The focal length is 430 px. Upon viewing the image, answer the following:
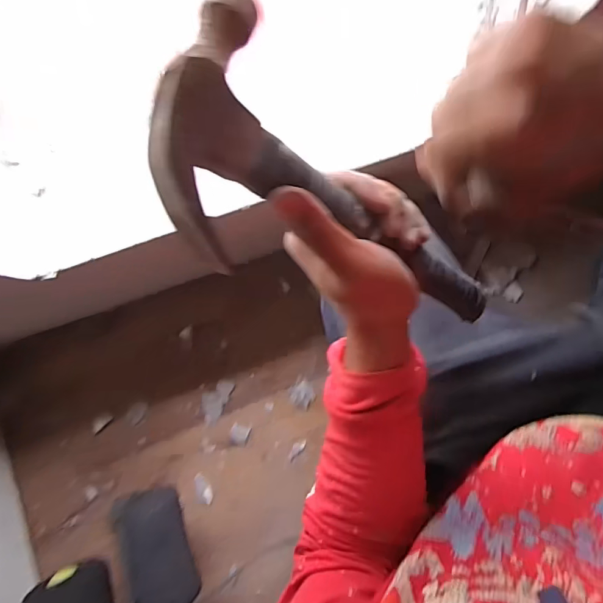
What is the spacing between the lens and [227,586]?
31.49 inches

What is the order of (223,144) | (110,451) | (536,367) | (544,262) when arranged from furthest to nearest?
(110,451), (544,262), (536,367), (223,144)

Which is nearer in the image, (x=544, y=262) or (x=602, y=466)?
(x=602, y=466)

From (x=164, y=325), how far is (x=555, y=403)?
24.89 inches

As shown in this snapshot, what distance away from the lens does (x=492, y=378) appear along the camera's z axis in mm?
460

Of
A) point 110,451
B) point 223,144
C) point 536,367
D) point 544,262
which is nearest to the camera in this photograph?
point 223,144

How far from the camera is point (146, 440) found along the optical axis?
82.6 centimetres

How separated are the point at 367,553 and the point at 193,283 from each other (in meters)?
0.55

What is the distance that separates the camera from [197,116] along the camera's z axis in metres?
0.19

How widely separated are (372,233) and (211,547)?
0.75 metres

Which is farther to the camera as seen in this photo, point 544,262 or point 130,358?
point 130,358

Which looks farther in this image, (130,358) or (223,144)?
(130,358)

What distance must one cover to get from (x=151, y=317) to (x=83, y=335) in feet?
0.36

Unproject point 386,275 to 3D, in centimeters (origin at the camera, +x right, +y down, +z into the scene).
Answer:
(5.2, -1.6, 25.7)

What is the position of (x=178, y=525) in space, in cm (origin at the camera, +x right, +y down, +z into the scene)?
(-17.1, 31.4, 66.4)

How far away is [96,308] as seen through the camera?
742 mm

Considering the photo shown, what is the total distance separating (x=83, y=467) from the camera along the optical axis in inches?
32.89

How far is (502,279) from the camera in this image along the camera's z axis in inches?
29.87

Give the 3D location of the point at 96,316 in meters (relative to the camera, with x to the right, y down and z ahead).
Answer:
(-0.341, 0.021, 0.765)

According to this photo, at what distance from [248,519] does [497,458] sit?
1.771 feet

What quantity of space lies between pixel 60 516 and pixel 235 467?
0.31 metres

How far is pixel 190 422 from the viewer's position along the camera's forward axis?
0.82 meters

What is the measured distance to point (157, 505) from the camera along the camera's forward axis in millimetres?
659
